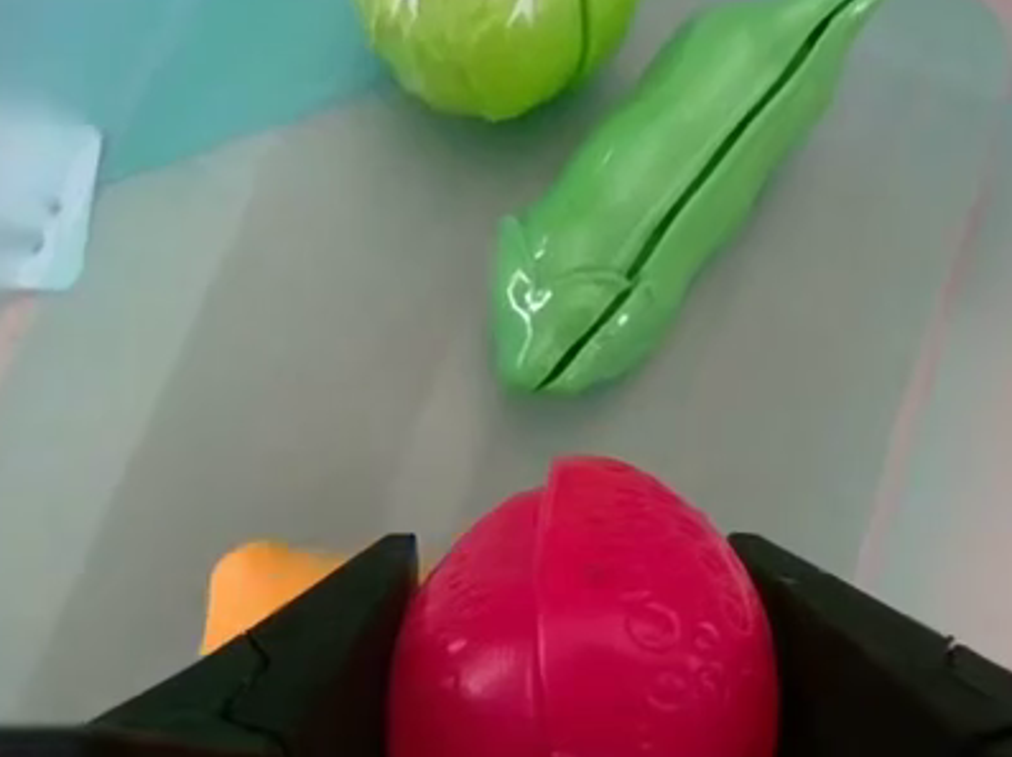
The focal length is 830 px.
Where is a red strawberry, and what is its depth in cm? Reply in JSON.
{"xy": [585, 702], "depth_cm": 7.4}
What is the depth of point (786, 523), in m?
0.159
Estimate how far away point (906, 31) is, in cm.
18.0
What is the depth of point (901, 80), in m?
0.178
